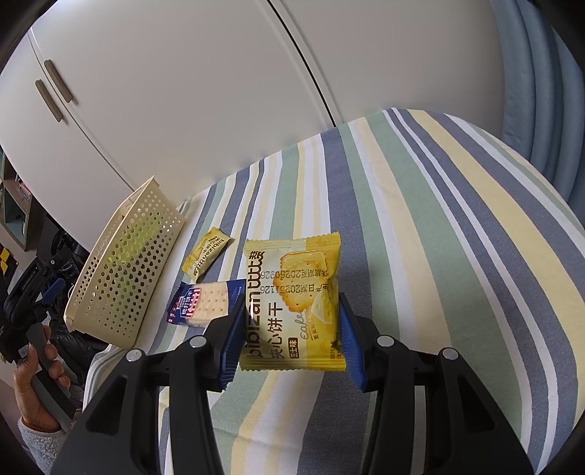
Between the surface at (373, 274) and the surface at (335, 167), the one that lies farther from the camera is the surface at (335, 167).
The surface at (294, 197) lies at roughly 0.279 meters from the camera.
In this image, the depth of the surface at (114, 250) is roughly 0.239 meters.
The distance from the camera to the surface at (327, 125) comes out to 0.341 meters.
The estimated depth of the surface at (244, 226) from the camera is 0.289 meters.
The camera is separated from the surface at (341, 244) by 0.205 meters.
